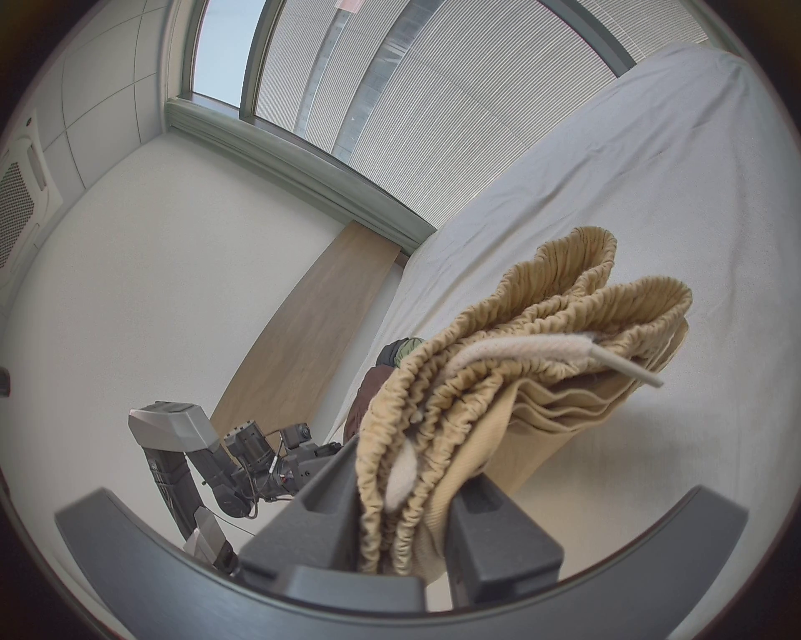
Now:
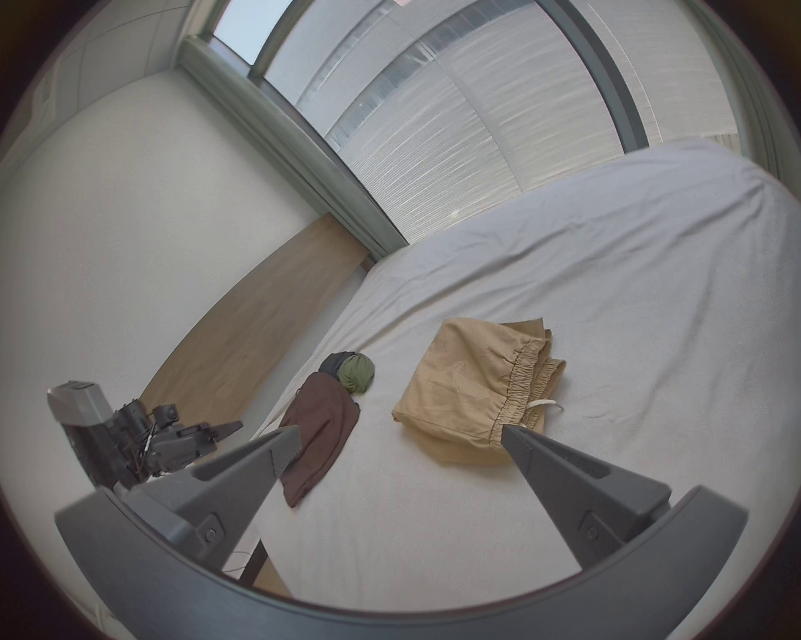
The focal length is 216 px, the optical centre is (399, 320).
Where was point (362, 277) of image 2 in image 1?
[400, 272]
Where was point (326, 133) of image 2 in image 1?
[330, 151]
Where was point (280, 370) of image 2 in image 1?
[339, 377]
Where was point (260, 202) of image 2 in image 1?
[287, 227]
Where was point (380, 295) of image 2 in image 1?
[422, 282]
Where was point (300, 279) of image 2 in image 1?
[341, 287]
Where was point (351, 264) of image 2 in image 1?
[386, 263]
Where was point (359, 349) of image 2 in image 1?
[413, 334]
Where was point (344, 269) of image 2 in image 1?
[381, 269]
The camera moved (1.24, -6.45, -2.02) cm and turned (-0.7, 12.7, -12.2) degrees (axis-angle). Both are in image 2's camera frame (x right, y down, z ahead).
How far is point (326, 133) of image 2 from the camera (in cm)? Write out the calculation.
Match in image 1: (330, 151)
Lens distortion: too large to triangulate
Depth by eye: about 100.6 cm
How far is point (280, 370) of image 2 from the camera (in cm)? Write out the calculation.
Match in image 1: (339, 377)
Lens distortion: too large to triangulate
Depth by eye: about 94.9 cm
